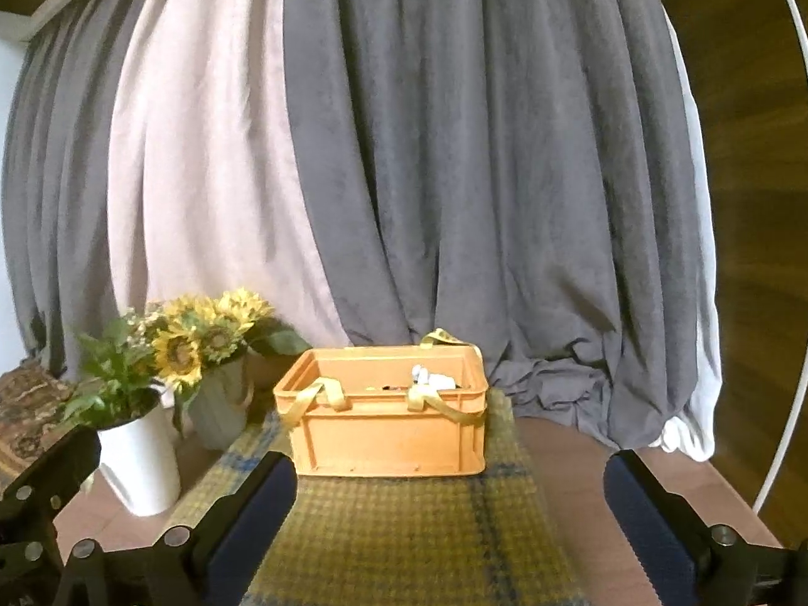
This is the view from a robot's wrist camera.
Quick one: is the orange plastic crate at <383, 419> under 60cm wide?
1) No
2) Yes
2

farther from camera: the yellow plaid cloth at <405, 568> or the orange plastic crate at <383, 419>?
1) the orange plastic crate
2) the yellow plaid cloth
1

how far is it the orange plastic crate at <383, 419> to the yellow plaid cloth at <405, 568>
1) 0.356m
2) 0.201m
2

